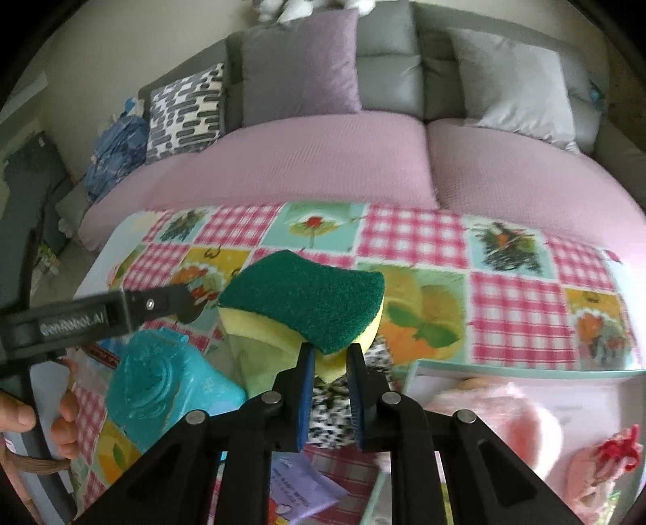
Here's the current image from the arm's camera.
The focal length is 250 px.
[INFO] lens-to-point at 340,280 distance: 0.148m
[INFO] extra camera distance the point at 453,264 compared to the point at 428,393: 0.070m
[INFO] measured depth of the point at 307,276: 0.153m
